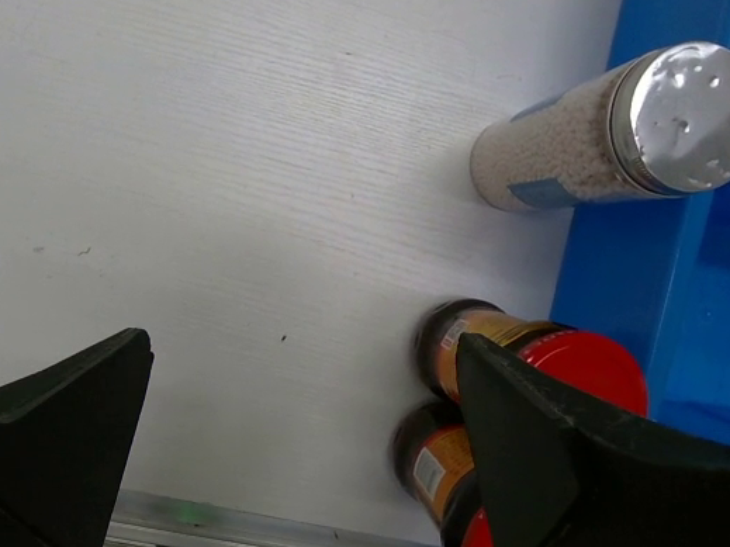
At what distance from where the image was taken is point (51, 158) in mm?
308

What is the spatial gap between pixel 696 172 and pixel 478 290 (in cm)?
16.4

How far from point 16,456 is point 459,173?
12.30 inches

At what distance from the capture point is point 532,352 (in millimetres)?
235

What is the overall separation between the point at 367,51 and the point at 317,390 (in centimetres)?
21.3

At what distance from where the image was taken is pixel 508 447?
10.9cm

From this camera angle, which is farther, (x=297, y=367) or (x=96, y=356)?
(x=297, y=367)

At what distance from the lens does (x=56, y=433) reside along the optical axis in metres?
0.095

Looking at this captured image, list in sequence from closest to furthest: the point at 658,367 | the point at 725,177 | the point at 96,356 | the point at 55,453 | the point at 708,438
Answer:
the point at 55,453 < the point at 96,356 < the point at 725,177 < the point at 658,367 < the point at 708,438

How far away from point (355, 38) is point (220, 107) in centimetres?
9.2

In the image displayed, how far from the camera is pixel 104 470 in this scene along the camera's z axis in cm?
11.6

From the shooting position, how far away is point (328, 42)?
1.098 ft

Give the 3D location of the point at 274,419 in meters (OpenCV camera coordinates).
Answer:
(-0.057, 0.093, 0.346)

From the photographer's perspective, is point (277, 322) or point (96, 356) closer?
point (96, 356)

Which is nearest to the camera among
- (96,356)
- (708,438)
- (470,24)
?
(96,356)

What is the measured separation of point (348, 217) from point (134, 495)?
0.731 feet

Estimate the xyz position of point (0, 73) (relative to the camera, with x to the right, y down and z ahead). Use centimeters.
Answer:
(-20.8, -11.5, 29.9)

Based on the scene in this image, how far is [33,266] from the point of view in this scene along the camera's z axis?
31.0cm

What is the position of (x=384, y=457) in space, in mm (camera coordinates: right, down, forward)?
(13, 121, 363)

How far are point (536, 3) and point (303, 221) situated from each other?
0.203 m

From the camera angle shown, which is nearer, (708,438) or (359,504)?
(708,438)

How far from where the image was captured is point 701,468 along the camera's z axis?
58mm

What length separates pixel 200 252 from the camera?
329mm
